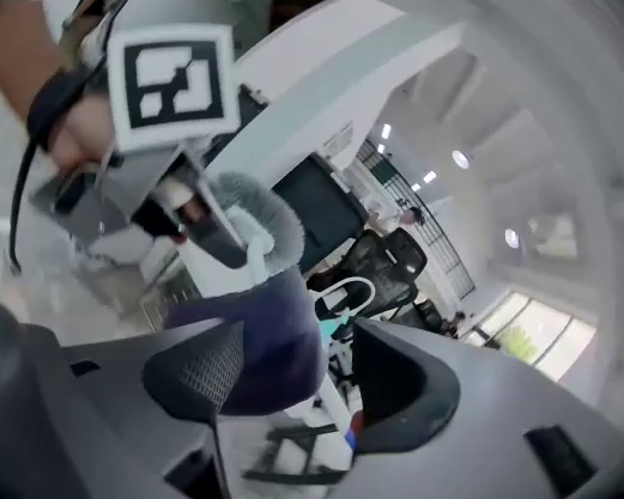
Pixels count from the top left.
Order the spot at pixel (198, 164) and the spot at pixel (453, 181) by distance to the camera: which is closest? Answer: The spot at pixel (198, 164), it seems.
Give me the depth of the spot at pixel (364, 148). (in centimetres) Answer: Roughly 522.4cm.
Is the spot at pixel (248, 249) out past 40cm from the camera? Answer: No.
